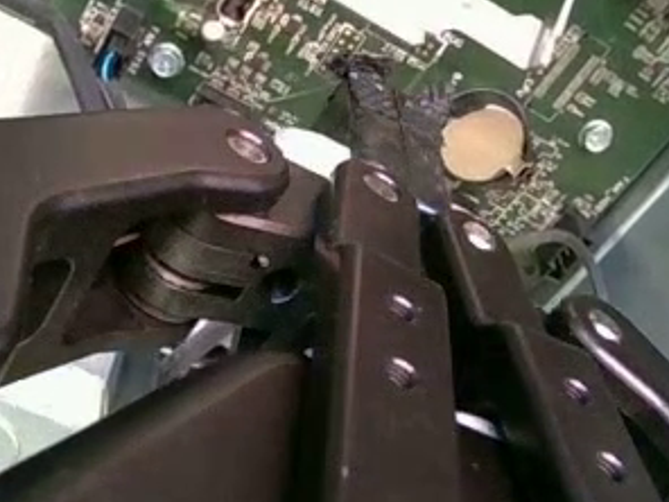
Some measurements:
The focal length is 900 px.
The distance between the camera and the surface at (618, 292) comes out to 21 cm.
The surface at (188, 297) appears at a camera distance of 11 cm.
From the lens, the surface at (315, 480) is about 7 cm away.
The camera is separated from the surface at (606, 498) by 8 cm.
